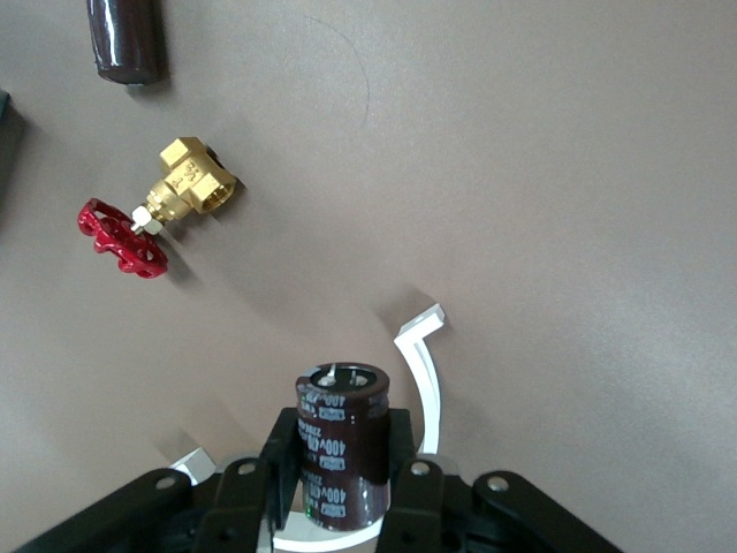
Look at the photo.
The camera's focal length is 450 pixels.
Operator: Judging by the image, how wide do you think the dark brown electrolytic capacitor is (meters)? Leave out the unit.
Robot: 0.03
Operator: How long is the dark brown electrolytic capacitor please (meters)? Leave out the unit.
Robot: 0.05
Operator: distance camera the dark brown electrolytic capacitor
I need it in meters. Leave out the unit.
Robot: 0.13
Operator: So how far away from us is the red handwheel in this picture (meters)? Leave out the unit.
Robot: 0.22
